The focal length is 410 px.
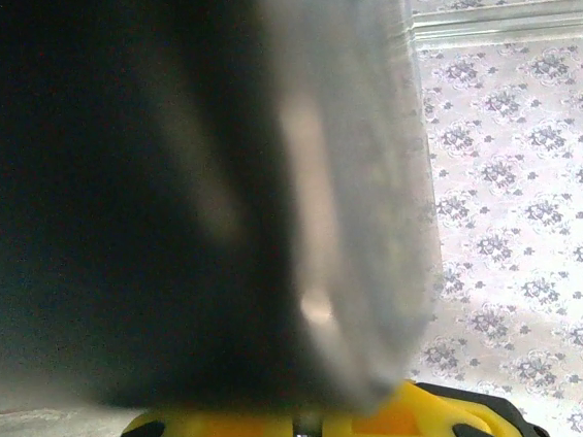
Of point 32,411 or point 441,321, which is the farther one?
point 441,321

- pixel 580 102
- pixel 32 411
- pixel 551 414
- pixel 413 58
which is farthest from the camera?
pixel 413 58

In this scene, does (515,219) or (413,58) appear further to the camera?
(413,58)

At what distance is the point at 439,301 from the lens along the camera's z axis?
61.1 cm

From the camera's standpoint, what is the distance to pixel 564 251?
56.5 cm

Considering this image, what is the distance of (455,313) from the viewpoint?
600mm

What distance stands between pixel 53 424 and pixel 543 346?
0.621m

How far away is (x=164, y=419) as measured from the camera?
0.064 meters

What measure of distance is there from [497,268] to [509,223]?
7.0 cm

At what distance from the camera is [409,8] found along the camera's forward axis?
63.5cm

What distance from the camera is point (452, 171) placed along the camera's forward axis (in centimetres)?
63.9

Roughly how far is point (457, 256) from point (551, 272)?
0.127 metres

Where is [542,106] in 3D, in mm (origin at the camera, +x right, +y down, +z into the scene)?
(381, -170, 611)

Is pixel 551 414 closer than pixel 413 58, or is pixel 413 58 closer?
pixel 551 414

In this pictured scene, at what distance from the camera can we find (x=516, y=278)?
580 millimetres

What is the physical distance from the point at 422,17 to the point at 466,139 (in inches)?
8.31

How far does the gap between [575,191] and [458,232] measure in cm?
16.8

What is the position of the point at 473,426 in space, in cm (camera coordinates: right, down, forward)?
(2.9, 3.3, 6.3)

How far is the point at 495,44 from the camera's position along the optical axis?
651 millimetres

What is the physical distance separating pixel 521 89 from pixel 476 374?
440mm

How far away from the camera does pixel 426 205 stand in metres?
0.642

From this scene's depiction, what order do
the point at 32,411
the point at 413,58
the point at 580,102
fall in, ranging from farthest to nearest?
the point at 413,58 > the point at 580,102 > the point at 32,411

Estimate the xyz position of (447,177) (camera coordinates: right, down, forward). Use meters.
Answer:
(0.247, -0.065, 0.640)
